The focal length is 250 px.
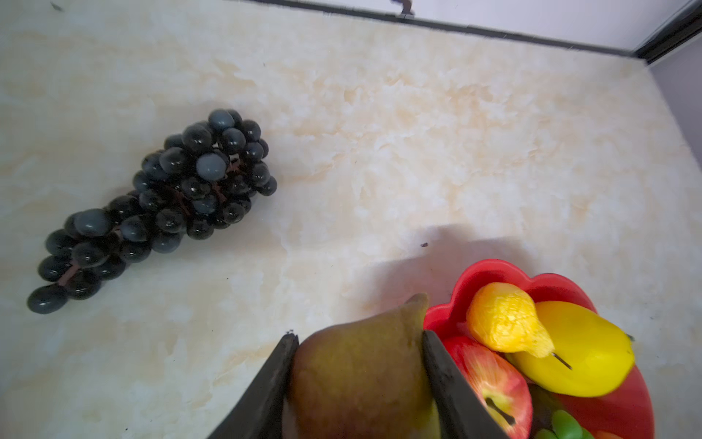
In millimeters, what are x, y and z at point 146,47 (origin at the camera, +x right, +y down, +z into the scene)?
(-206, -150, 242)

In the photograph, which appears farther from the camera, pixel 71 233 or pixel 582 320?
pixel 582 320

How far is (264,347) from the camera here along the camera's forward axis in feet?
0.657

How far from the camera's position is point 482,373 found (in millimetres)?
172

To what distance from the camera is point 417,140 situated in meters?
0.296

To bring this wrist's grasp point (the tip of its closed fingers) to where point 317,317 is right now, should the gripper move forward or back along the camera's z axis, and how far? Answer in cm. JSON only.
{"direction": "forward", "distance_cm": 12.1}

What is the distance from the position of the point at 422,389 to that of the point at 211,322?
7.35 inches

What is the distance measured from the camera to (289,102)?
10.50 inches

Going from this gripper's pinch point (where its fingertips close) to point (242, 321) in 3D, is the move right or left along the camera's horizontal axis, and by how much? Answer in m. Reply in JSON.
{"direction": "left", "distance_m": 0.092}

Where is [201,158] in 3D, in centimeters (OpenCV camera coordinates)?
(-10.2, -3.2, 16.5)

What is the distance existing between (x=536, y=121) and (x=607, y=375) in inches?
12.05

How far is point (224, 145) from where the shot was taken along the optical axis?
0.187 meters

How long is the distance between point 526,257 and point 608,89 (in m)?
0.383

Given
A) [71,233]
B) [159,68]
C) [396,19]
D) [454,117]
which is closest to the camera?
[71,233]

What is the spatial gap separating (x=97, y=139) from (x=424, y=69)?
359mm

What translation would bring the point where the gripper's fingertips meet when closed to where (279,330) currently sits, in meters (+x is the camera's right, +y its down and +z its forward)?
(-0.063, 0.044, 0.111)

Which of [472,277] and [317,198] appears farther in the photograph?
[317,198]

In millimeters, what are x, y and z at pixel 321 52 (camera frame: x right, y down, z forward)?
(-39, -178, 296)

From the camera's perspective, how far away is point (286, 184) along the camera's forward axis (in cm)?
24.1

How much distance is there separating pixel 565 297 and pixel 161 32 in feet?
1.544

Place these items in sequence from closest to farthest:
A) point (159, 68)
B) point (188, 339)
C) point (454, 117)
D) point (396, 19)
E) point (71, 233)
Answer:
point (71, 233)
point (188, 339)
point (159, 68)
point (454, 117)
point (396, 19)

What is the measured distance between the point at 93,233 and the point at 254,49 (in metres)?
0.223

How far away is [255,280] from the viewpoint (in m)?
0.212

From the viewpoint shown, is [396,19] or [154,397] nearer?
[154,397]

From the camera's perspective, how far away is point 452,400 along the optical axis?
65 millimetres

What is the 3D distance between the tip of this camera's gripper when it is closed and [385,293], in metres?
0.146

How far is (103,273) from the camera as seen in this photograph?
17.5 cm
